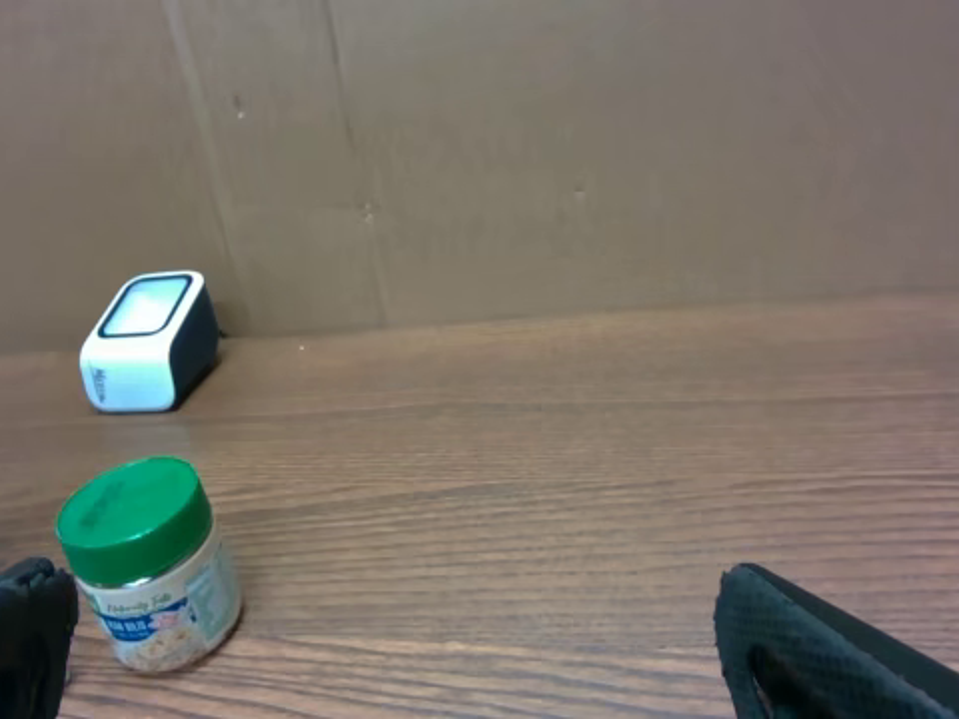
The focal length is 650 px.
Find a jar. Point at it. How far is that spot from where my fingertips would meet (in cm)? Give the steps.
Where the fingertips would meet: at (406, 594), depth ~ 9.5 cm
Jar: at (148, 558), depth ~ 28.2 cm
Ahead = object depth - fingertip depth = 28.2 - 9.5 = 18.7 cm
Right of the fingertips ~ -11.3 cm
Down from the fingertips ~ 5.3 cm
Straight-line distance = sqrt(ahead**2 + right**2 + down**2) = sqrt(18.7**2 + (-11.3)**2 + 5.3**2) = 22.5 cm
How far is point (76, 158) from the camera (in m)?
0.65
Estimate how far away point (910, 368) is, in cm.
44.8
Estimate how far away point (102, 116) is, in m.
0.62
